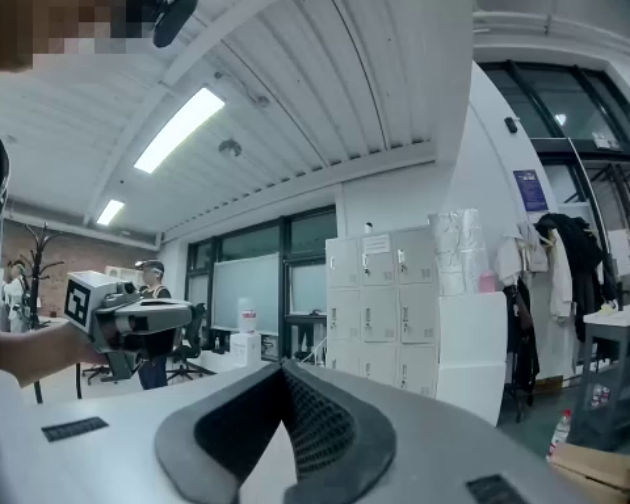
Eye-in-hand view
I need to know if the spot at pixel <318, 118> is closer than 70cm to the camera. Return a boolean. False
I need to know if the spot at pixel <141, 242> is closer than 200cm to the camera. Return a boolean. False
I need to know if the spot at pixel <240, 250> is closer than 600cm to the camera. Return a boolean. True
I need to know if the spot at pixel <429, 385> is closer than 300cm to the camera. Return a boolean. True
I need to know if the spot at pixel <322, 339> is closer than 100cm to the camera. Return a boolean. False
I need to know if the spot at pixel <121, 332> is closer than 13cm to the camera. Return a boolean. False
